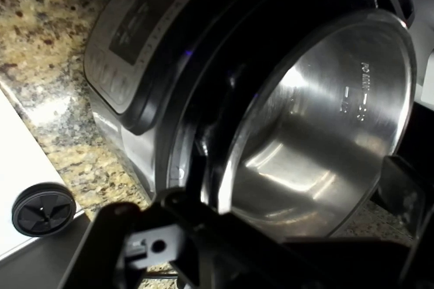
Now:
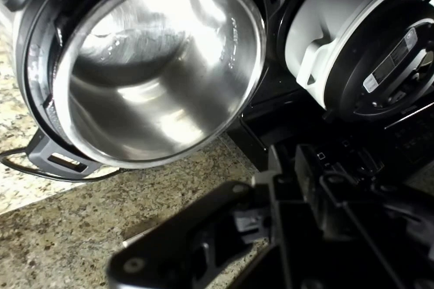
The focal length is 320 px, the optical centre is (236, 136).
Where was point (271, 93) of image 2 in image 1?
hidden
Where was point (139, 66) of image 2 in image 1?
[253, 138]
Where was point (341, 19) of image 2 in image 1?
out of view
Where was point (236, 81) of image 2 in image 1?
[378, 126]
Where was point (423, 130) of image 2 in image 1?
out of view
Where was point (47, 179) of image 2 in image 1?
[170, 278]
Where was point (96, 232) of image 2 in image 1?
out of view
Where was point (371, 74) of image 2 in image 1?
out of view
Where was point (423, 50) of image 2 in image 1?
out of view
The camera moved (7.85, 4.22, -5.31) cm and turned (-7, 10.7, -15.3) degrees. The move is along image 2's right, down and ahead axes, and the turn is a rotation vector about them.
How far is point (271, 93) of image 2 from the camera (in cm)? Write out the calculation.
In image 1: hidden, so can't triangulate
Depth ≈ 67.0 cm
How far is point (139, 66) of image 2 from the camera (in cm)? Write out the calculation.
In image 1: (253, 138)
Lens distortion: small
With the camera's turn undone = (253, 138) rotated by (7, -10.7, 15.3) degrees = (198, 95)
Disparity in x = 198 - 139 = 59 px
Pixels from centre = 198 - 236 = -38 px
Depth = (focal length × move right - pixels from centre × move ahead) / disparity = (320 × 7.85 - (-38) × (-5.31)) / 59 = (2512 - 201.78) / 59 = 2310.22 / 59 = 39.2 cm
